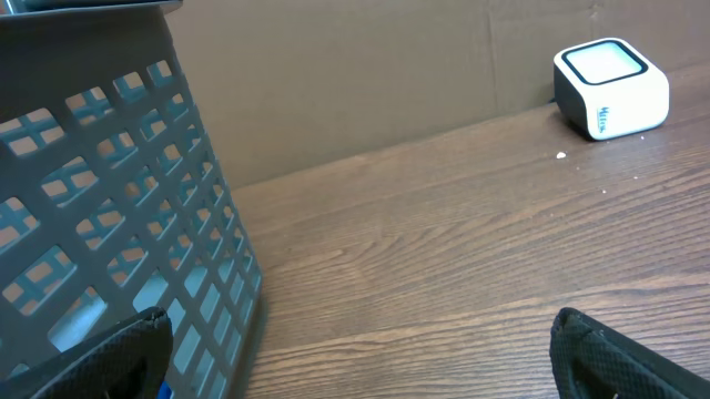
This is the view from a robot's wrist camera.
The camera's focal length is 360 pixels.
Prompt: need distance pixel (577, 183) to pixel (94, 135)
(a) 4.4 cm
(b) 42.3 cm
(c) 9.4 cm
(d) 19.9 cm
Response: b

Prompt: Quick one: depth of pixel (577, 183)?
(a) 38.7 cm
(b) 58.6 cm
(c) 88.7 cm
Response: a

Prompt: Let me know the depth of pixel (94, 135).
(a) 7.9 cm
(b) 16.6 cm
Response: b

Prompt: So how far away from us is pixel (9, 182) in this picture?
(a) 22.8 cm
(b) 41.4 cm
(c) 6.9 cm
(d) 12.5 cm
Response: d

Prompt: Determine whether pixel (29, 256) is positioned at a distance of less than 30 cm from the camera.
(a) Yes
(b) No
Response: a

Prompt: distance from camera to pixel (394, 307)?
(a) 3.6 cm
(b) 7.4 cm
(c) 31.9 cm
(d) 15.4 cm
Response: c

